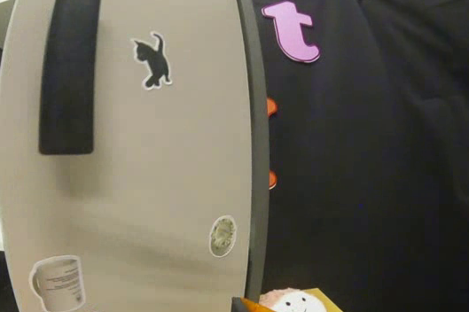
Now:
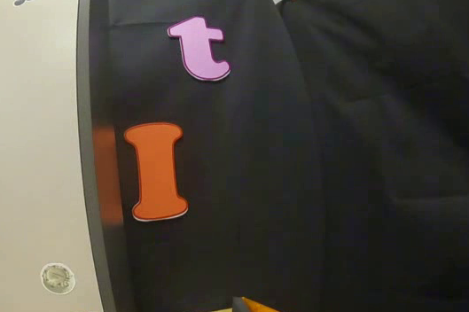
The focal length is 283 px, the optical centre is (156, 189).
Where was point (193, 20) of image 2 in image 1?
[284, 4]
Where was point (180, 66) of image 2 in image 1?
[275, 44]
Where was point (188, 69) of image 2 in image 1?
[283, 49]
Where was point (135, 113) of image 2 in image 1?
hidden
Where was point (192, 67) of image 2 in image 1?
[287, 48]
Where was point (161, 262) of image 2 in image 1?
hidden
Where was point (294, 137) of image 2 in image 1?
[375, 127]
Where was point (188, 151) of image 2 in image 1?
[280, 126]
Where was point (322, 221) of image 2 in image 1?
[391, 211]
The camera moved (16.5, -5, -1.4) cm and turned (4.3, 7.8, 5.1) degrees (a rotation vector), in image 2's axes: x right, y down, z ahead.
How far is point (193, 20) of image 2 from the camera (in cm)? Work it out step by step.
Match in image 1: (284, 4)
Lens distortion: too large to triangulate
Depth by eye ≈ 92.8 cm
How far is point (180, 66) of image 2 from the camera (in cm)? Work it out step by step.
Match in image 1: (275, 44)
Lens distortion: too large to triangulate
Depth by eye ≈ 91.7 cm
